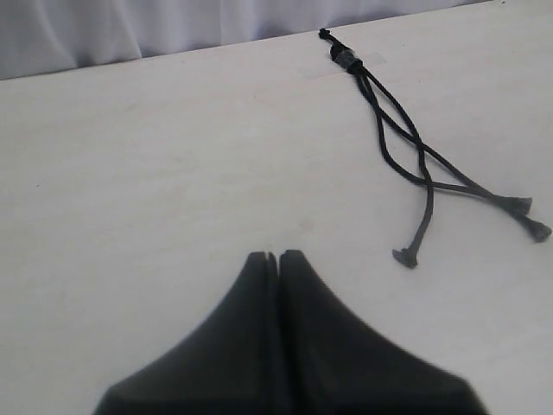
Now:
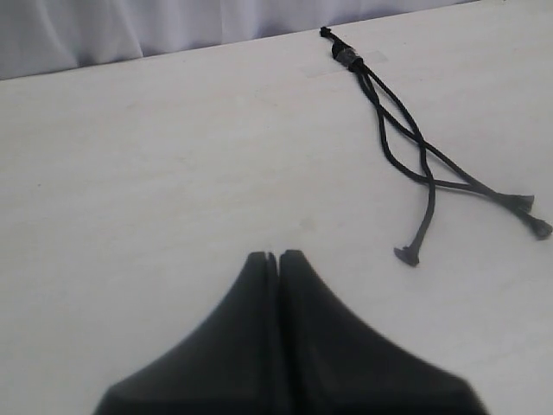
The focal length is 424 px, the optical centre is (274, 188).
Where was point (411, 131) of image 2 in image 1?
[410, 134]
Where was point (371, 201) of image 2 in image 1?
[370, 202]
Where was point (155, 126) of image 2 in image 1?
[154, 127]
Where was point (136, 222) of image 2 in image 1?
[135, 223]
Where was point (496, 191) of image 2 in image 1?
[494, 193]
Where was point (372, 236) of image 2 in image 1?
[371, 238]
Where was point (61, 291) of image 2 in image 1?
[60, 292]
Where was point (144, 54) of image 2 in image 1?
[143, 55]
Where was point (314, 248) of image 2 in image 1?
[313, 250]
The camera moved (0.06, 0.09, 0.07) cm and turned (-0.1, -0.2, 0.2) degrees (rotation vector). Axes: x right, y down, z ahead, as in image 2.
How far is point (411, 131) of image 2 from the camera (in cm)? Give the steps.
Match in image 1: (410, 134)
Lens distortion: small
With the camera's turn undone = (410, 134) rotated by (0.1, 0.2, -0.2) degrees = (411, 133)
Shift in y = 133 − 131 = 2 px, too small to triangulate
Estimated depth ≈ 55.0 cm
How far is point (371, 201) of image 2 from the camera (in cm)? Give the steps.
Match in image 1: (370, 202)
Lens distortion: small
With the camera's turn undone = (370, 202) rotated by (0.1, 0.2, -0.2) degrees = (372, 201)
Shift in x = 372 − 371 = 1 px, too small to triangulate
Estimated depth ≈ 47.6 cm
